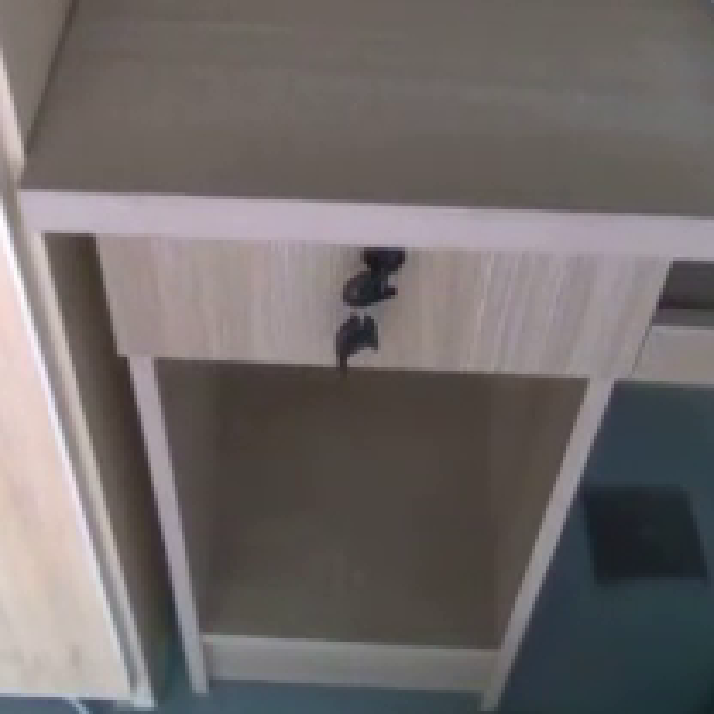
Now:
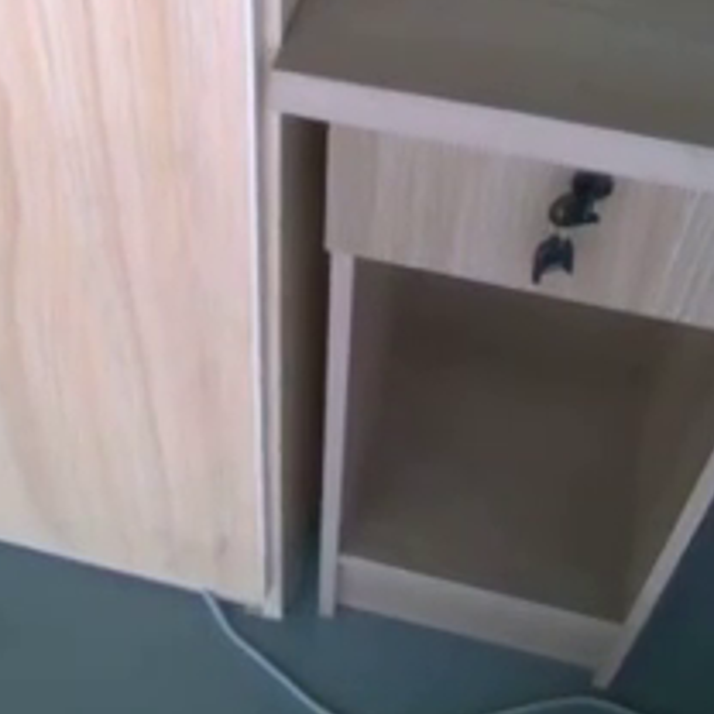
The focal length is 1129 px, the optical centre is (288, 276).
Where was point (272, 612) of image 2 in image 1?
[144, 703]
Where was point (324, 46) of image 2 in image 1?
[73, 154]
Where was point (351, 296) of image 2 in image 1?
[159, 395]
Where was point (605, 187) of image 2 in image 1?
[397, 259]
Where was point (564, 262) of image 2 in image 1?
[368, 339]
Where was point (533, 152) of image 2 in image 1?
[317, 236]
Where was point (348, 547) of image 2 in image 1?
[210, 627]
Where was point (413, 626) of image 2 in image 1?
[292, 686]
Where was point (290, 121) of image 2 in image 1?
[52, 238]
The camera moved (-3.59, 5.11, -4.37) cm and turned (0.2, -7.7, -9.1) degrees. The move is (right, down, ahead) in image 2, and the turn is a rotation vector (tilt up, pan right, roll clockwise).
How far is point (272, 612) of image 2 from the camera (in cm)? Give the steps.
In image 1: (144, 703)
Lens distortion: small
Corrected for the turn = (144, 703) rotated by (-0.2, 7.7, 9.1) degrees = (231, 686)
Shift in y = 686 - 612 = 74 px
Pixels from centre = 686 - 276 = 410 px
Depth = (focal length * move down - pixels from centre * move ahead) / shift = (1129 * 5.11 - 410 * (-4.37)) / 74 = (5769.19 - (-1791.7)) / 74 = 7560.89 / 74 = 102.2 cm
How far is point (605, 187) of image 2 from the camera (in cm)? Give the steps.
In image 1: (397, 259)
Lens distortion: small
Corrected for the turn = (397, 259) rotated by (-0.2, 7.7, 9.1) degrees = (554, 293)
Shift in y = 293 - 187 = 106 px
Pixels from centre = 293 - 276 = 17 px
Depth = (focal length * move down - pixels from centre * move ahead) / shift = (1129 * 5.11 - 17 * (-4.37)) / 106 = (5769.19 - (-74.29)) / 106 = 5843.48 / 106 = 55.1 cm
